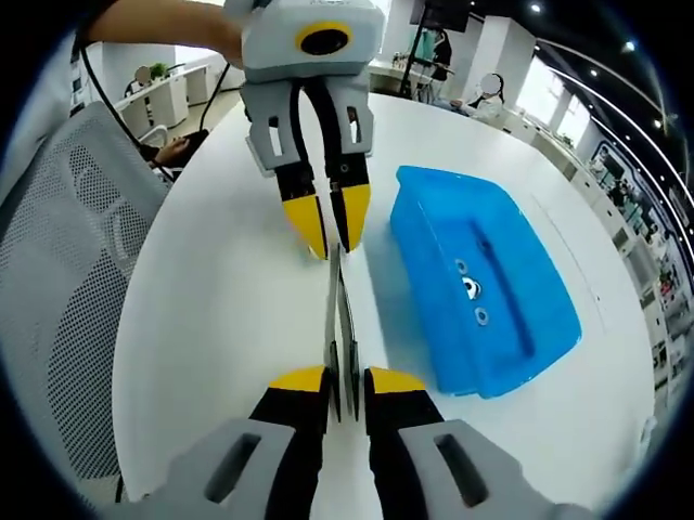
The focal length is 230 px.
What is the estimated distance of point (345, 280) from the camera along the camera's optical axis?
0.16 meters

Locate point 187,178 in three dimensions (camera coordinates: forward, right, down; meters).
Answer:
(0.207, -0.190, -0.102)

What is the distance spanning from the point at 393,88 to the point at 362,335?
251.9cm

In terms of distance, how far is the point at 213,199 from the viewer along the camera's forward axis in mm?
190

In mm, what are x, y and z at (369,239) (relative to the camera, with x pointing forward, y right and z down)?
(185, 17, -20)

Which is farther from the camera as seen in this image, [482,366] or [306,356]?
[306,356]

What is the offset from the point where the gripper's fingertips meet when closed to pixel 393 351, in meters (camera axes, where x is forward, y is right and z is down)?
(0.010, 0.024, -0.007)

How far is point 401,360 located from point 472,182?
0.17 m

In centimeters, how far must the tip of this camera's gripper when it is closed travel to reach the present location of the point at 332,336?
2.5

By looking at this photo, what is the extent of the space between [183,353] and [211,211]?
0.422ft

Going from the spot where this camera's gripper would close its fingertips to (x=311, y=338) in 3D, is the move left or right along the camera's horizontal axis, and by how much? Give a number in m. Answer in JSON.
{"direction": "left", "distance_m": 0.026}

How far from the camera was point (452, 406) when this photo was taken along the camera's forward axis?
0.12m

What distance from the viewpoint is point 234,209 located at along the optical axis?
18.5 centimetres

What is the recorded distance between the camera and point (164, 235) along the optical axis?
6.20 inches

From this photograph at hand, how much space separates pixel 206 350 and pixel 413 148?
355mm

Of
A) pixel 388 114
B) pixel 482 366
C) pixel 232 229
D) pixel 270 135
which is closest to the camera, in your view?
pixel 482 366

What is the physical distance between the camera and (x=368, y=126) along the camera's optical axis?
0.13 m

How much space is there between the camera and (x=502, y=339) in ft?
0.48

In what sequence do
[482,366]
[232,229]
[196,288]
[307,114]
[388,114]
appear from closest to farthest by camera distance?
[482,366] < [196,288] < [232,229] < [307,114] < [388,114]

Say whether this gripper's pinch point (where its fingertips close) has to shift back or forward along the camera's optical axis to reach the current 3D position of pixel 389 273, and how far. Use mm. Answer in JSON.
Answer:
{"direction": "forward", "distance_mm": 44}

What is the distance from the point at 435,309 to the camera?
13.1cm

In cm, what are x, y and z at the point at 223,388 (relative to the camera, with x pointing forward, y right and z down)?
(10.5, -7.3, 7.2)

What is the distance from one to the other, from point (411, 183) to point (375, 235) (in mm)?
55

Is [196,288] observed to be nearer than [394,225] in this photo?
Yes

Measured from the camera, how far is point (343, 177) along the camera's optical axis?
0.14m

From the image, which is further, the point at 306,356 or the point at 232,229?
the point at 232,229

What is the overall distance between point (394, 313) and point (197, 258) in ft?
0.50
